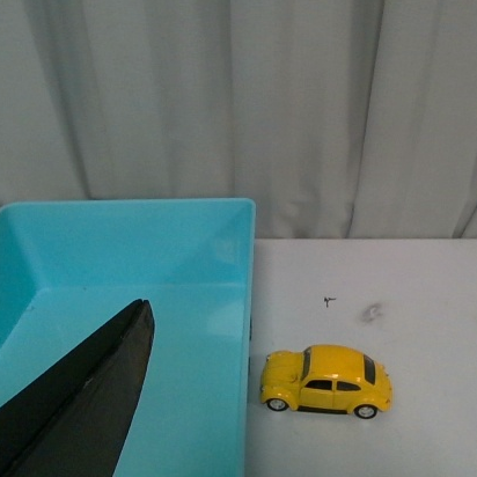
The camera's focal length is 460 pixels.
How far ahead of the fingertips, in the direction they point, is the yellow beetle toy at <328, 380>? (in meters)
0.160 meters.

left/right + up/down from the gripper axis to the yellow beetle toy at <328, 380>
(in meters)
0.020 meters right, 0.221 meters down.

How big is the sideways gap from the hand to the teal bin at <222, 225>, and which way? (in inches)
2.9 inches left.

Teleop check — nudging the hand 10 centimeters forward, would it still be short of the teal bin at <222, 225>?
Yes.

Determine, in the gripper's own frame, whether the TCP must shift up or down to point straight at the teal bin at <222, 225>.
Down.

